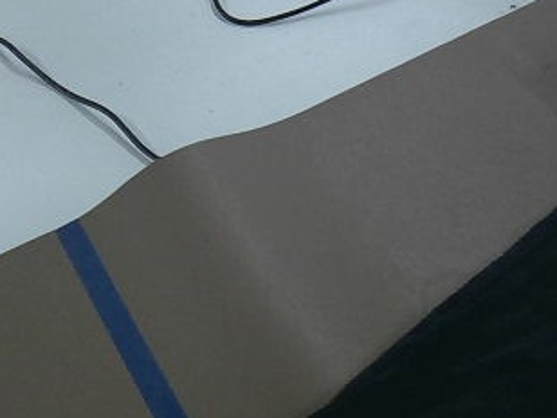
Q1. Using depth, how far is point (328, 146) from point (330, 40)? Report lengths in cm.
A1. 20.9 cm

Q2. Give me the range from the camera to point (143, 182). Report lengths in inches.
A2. 13.0 in

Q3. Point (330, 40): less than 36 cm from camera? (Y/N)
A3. N

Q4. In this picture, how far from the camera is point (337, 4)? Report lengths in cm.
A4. 55.5 cm

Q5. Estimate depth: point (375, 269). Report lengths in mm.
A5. 307 mm

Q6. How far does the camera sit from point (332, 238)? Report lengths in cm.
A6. 31.6 cm

